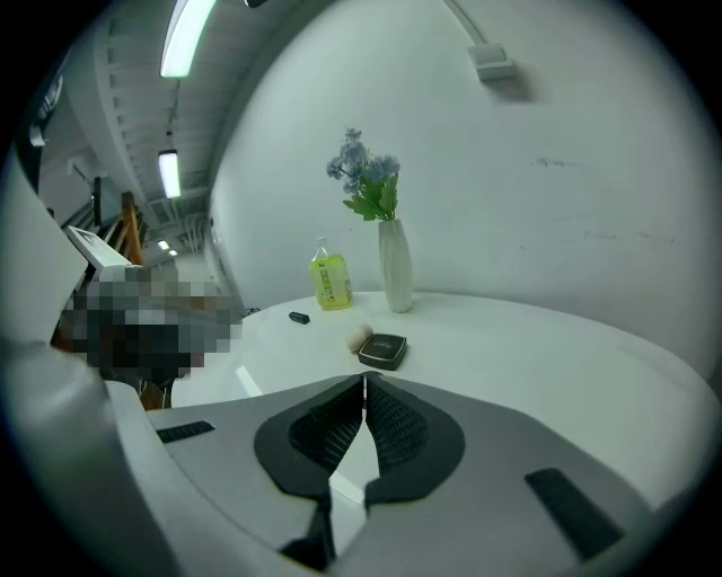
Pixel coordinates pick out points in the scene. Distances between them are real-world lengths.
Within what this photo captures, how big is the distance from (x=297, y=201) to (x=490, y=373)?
0.91 metres

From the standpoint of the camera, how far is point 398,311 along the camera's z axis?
1.340 feet

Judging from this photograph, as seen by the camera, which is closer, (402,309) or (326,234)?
(402,309)

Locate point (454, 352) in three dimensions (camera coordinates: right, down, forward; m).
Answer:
(0.144, 0.097, 0.251)

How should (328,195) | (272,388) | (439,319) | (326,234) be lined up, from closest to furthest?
(272,388) → (439,319) → (328,195) → (326,234)

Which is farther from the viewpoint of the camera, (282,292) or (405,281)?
(282,292)

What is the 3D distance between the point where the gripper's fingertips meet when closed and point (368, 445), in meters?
0.12

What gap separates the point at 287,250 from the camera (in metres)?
0.93

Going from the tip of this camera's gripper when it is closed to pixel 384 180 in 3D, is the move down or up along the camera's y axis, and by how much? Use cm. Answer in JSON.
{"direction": "up", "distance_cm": 26.0}

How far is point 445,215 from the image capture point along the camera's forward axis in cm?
39.3

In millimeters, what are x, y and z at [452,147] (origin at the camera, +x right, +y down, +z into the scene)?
(210, -349, 310)

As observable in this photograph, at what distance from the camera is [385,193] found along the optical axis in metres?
0.29

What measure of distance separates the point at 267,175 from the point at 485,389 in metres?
1.27

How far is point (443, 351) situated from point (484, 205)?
1.114 feet

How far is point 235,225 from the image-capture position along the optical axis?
1506mm

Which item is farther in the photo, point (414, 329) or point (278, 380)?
point (414, 329)

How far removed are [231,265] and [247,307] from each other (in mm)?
672

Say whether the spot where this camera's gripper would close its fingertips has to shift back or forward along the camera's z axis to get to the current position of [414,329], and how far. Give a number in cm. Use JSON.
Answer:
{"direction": "forward", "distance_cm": 22.7}

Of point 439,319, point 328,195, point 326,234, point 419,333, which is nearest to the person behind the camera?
point 419,333

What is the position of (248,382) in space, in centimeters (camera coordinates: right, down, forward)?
(-21.2, 16.5, 25.5)

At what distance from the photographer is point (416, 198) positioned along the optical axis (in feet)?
1.37

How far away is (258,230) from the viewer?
111.5 centimetres

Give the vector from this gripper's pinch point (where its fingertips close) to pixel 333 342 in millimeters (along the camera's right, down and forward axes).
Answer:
(-60, 52, 240)

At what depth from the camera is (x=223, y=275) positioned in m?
2.85

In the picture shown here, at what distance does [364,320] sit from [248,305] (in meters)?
2.36

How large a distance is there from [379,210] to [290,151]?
27.76 inches

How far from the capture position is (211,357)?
13.38 inches
